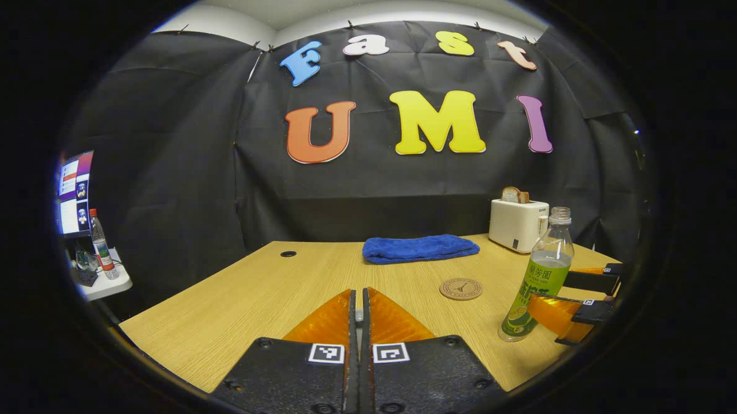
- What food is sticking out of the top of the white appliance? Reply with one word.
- Bread
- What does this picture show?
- It shows a fisheye view of a wooden table with a blue towel, a round coaster, a toaster and a green-labelled bottle, with gripper fingers in front and bright letters on a black backdrop.
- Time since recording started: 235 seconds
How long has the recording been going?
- The recording has been going for 235 seconds.
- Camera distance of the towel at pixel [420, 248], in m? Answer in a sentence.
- In camera coordinates, the towel at pixel [420, 248] has a depth of 0.534 m.
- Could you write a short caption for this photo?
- A gripper waits at a wooden table beneath colorful letters on a black curtain.
